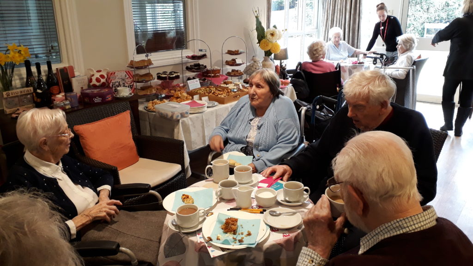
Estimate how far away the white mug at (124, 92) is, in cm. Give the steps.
Endpoints: (116, 91), (131, 91)
True span ~ 12.9 cm
Span in pixels = 131 - 116 = 15 px
Focal length ~ 360 px
Depth = focal length * true span / span in pixels = 360 * 12.9 / 15 = 309.6 cm
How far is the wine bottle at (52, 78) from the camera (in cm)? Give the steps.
Endpoints: (46, 61), (57, 94)
True span ~ 27.3 cm
Span in pixels = sqrt((57 - 46)**2 + (94 - 61)**2) = 35 px
Depth = focal length * true span / span in pixels = 360 * 27.3 / 35 = 280.8 cm
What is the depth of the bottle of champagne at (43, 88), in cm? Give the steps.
Endpoints: (39, 62), (43, 107)
True span ~ 33.6 cm
Span in pixels = sqrt((43 - 39)**2 + (107 - 62)**2) = 45 px
Depth = focal length * true span / span in pixels = 360 * 33.6 / 45 = 268.8 cm
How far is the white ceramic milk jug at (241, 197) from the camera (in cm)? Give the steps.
Endpoints: (242, 185), (242, 208)
True span ~ 9.9 cm
Span in pixels = 208 - 185 = 23 px
Depth = focal length * true span / span in pixels = 360 * 9.9 / 23 = 155.0 cm
